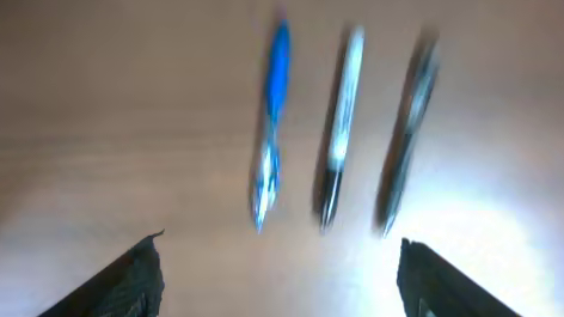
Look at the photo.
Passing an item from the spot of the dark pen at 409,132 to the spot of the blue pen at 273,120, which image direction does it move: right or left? left
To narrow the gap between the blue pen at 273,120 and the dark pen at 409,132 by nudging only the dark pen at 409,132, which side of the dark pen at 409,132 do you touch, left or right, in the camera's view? right
